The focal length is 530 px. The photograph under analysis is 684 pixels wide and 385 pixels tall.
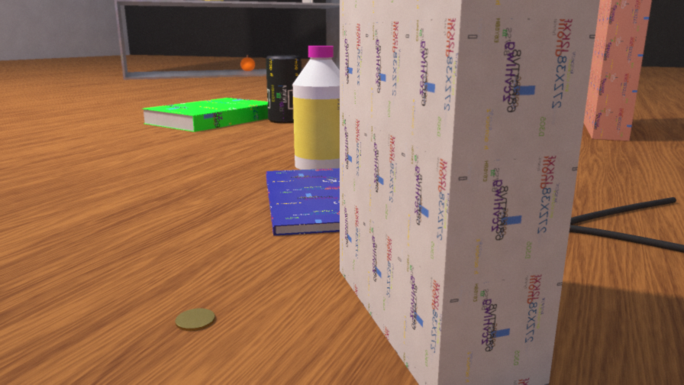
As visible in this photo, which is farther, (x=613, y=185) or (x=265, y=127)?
(x=265, y=127)

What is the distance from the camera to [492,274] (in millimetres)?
225

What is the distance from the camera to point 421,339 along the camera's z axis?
24.7cm

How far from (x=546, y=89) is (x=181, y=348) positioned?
22.2cm

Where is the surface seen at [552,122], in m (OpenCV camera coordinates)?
(0.085, -0.028, 0.213)

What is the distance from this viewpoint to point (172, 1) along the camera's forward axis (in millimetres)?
1912

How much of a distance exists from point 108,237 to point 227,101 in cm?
69.0

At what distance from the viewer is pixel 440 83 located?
0.680ft

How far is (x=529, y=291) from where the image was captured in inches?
9.22

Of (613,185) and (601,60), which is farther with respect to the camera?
(601,60)

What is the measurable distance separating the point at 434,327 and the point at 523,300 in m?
0.042

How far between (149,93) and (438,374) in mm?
1430

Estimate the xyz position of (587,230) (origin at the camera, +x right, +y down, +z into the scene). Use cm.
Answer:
(20.6, 3.2, 44.3)

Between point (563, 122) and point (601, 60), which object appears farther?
point (601, 60)

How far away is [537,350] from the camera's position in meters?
0.246

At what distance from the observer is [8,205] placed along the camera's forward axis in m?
0.519

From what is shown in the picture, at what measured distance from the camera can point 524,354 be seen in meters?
0.244

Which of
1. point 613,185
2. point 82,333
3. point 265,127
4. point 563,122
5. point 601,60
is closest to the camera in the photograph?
point 563,122

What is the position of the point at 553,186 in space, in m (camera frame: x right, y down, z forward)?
(0.089, -0.003, 0.222)

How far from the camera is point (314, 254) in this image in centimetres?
40.5

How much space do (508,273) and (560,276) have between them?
0.028 m

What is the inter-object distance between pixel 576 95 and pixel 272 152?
0.574m

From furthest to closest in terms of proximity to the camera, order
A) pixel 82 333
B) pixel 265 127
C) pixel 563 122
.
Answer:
1. pixel 265 127
2. pixel 82 333
3. pixel 563 122
